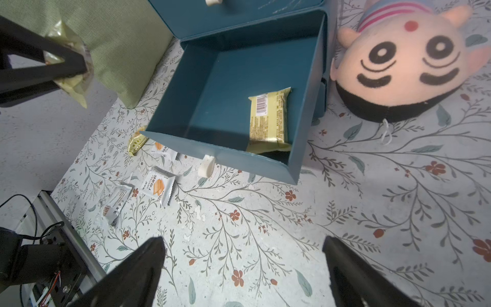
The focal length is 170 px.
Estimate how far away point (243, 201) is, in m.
0.269
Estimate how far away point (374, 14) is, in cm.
23.0
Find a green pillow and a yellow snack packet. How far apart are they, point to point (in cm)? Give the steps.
Green pillow: at (125, 33), depth ~ 46.2 cm
Yellow snack packet: at (268, 106), depth ~ 20.9 cm
Gap in the image plane ~ 42.7 cm
Depth gap = 46.2 - 20.9 = 25.3 cm
Total distance = sqrt(gap in the image plane**2 + depth gap**2) = sqrt(42.7**2 + 25.3**2) = 49.6 cm
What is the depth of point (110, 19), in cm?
43.5
